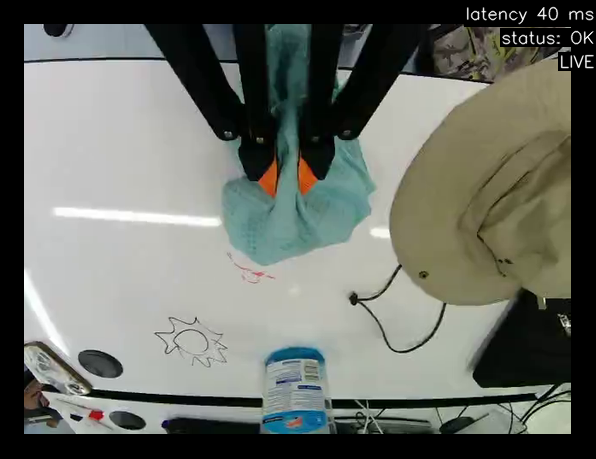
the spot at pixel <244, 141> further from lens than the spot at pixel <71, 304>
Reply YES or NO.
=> NO
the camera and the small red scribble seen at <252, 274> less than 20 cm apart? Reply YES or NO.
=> NO
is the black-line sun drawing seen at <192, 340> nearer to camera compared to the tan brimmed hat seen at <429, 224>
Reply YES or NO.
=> NO
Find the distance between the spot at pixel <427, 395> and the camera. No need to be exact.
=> approximately 44 cm
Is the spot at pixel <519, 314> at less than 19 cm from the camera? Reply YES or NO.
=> NO
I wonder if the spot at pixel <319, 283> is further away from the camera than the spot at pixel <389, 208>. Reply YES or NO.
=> YES
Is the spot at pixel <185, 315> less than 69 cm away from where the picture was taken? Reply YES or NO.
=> YES
